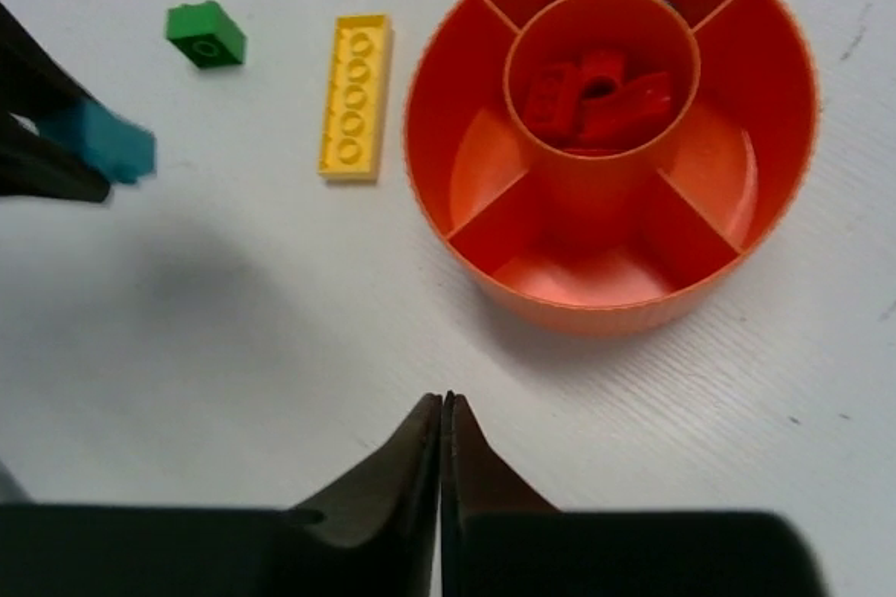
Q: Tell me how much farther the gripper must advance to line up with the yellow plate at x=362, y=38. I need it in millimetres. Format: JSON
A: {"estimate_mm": 269}
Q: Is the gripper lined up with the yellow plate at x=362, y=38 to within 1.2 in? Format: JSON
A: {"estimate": false}
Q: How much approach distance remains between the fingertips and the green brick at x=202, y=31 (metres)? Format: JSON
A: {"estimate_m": 0.27}
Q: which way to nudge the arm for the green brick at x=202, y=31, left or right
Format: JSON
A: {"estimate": "left"}
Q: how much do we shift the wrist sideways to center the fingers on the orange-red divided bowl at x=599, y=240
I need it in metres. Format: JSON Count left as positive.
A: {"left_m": -0.06}
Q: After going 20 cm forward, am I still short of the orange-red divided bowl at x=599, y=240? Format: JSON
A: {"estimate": false}
